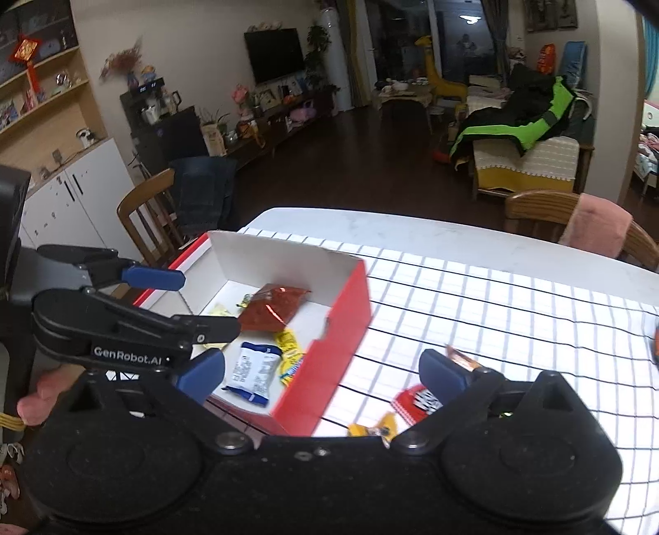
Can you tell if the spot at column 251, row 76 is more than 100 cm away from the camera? yes
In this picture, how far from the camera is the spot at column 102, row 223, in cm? 156.9 cm.
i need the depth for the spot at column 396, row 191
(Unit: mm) Somewhere near 2092 mm.
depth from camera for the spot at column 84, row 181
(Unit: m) 1.377 m from the camera.
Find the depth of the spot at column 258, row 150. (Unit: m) Somewhere near 2.848 m.
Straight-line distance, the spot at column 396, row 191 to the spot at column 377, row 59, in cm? Straight line: 330.2 cm.
